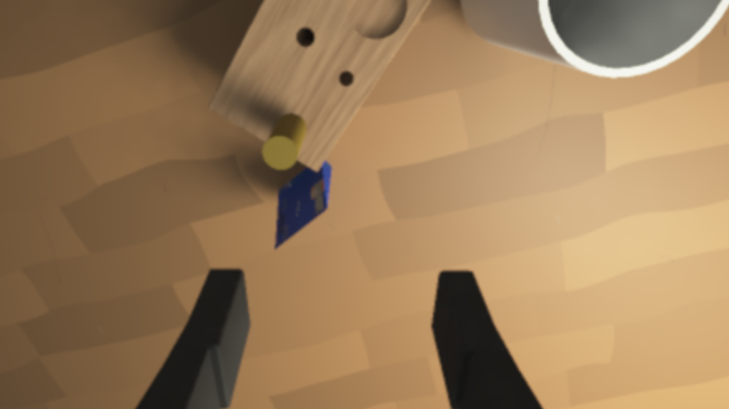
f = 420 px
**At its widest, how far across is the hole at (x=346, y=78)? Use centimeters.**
0.8

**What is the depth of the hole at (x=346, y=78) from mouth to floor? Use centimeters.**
0.8

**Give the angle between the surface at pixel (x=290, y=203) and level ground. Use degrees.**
80

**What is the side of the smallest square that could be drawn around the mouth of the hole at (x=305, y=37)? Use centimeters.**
0.9

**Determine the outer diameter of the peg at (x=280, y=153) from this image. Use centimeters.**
1.6

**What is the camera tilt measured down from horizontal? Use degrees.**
63

